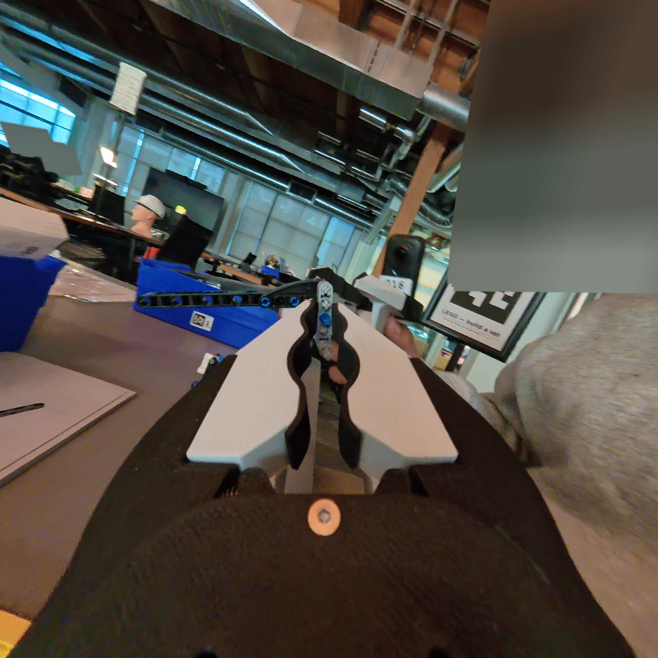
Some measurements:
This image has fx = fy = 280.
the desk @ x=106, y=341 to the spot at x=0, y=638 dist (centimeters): 34
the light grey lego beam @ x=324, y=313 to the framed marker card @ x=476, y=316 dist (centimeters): 75
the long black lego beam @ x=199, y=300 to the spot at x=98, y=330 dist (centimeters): 37
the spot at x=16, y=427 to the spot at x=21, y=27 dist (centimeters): 693
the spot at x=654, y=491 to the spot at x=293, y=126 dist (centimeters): 519
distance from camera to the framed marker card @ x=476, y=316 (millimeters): 759
